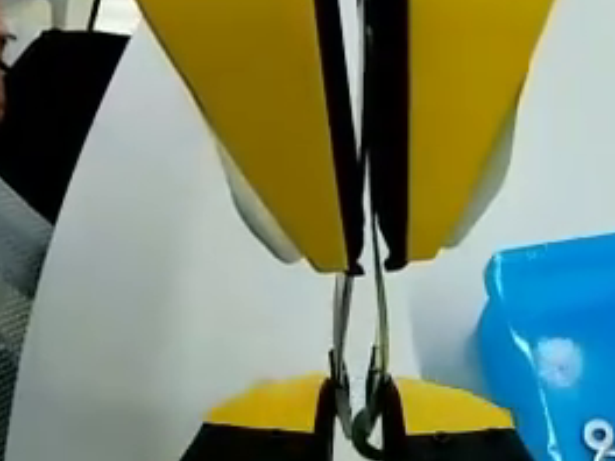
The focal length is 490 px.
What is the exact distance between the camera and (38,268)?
265mm

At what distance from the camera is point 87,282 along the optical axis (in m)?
0.249

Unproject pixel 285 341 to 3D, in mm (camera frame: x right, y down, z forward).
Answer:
(-11, 52, 228)

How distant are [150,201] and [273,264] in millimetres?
88

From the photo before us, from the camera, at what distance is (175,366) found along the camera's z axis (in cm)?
22.1

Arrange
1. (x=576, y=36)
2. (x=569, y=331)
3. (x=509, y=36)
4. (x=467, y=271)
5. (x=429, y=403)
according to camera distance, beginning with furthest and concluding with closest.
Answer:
1. (x=576, y=36)
2. (x=467, y=271)
3. (x=569, y=331)
4. (x=429, y=403)
5. (x=509, y=36)

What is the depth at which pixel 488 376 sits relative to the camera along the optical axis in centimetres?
20.7

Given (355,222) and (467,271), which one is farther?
(467,271)

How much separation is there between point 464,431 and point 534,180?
0.777 ft

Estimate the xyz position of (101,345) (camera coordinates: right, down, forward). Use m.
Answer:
(-0.103, 0.059, 0.227)

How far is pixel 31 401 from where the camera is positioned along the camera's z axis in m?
0.206

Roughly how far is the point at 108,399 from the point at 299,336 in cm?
9.7

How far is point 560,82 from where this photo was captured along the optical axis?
345 millimetres

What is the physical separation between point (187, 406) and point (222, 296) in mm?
59

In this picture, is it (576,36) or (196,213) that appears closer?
(196,213)

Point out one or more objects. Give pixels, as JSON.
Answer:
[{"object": "tweezers", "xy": [357, 322]}]

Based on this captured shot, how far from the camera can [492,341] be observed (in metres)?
0.196

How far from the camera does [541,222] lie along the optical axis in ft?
0.858
